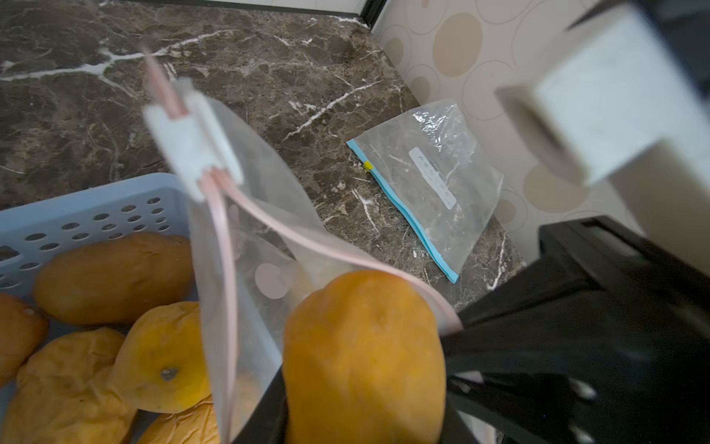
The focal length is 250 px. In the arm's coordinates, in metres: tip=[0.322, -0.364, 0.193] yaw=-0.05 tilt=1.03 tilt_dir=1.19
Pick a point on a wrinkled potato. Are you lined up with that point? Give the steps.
Wrinkled potato: at (102, 282)
Going straight down, the gripper lands at: (352, 361)
Error right in the picture ≈ -0.117 m
Error up in the picture ≈ 0.042 m
Picture right, in the arm's axes = (cos(yaw), sin(yaw)) = (cos(-0.05), sin(-0.05)) = (0.999, -0.050)
Picture up, in the arm's axes = (-sin(yaw), cos(yaw)) = (0.050, 0.999)
Move = error right × picture right + error up × picture up = -0.117 × (0.999, -0.050) + 0.042 × (0.050, 0.999) = (-0.115, 0.048) m
Goal = tip + move = (0.322, -0.364) + (-0.115, 0.048) = (0.207, -0.316) m
Length of the move = √((-0.115)² + 0.048²) = 0.125 m
Lined up (within 0.02 m)? 0.125 ≥ 0.02, so no
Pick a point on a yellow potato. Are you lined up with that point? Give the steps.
Yellow potato: at (65, 407)
Going straight down, the gripper lands at: (352, 361)
Error right in the picture ≈ -0.113 m
Error up in the picture ≈ -0.022 m
Picture right, in the arm's axes = (cos(yaw), sin(yaw)) = (cos(-0.05), sin(-0.05)) = (0.999, -0.050)
Picture up, in the arm's axes = (-sin(yaw), cos(yaw)) = (0.050, 0.999)
Move = error right × picture right + error up × picture up = -0.113 × (0.999, -0.050) + (-0.022) × (0.050, 0.999) = (-0.114, -0.016) m
Goal = tip + move = (0.322, -0.364) + (-0.114, -0.016) = (0.208, -0.380) m
Length of the move = √((-0.114)² + (-0.016)²) = 0.115 m
Lined up (within 0.02 m)? 0.115 ≥ 0.02, so no
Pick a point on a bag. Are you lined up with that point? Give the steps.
Bag: at (422, 156)
Going straight down, the gripper lands at: (352, 361)
Error right in the picture ≈ 0.244 m
Error up in the picture ≈ 0.321 m
Picture right, in the arm's axes = (cos(yaw), sin(yaw)) = (cos(-0.05), sin(-0.05)) = (0.999, -0.050)
Picture up, in the arm's axes = (-sin(yaw), cos(yaw)) = (0.050, 0.999)
Move = error right × picture right + error up × picture up = 0.244 × (0.999, -0.050) + 0.321 × (0.050, 0.999) = (0.260, 0.308) m
Goal = tip + move = (0.322, -0.364) + (0.260, 0.308) = (0.582, -0.056) m
Length of the move = √(0.260² + 0.308²) = 0.403 m
Lined up (within 0.02 m)? 0.403 ≥ 0.02, so no
